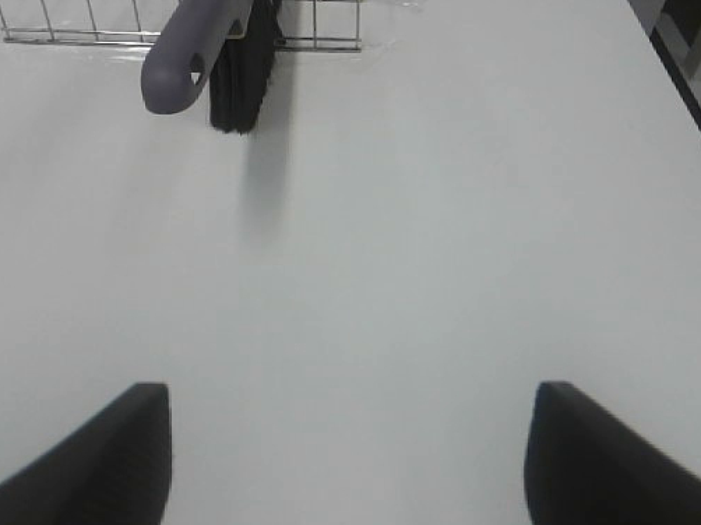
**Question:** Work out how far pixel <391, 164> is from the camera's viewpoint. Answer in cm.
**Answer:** About 49.7 cm.

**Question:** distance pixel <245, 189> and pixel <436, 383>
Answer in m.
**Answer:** Approximately 0.189 m.

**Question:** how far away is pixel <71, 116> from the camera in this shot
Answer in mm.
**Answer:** 514 mm or so.

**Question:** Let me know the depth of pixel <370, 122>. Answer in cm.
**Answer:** That's 52.4 cm.

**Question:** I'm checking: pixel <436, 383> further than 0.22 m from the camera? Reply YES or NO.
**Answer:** YES

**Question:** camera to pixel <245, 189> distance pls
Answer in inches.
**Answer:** About 18.7 in.

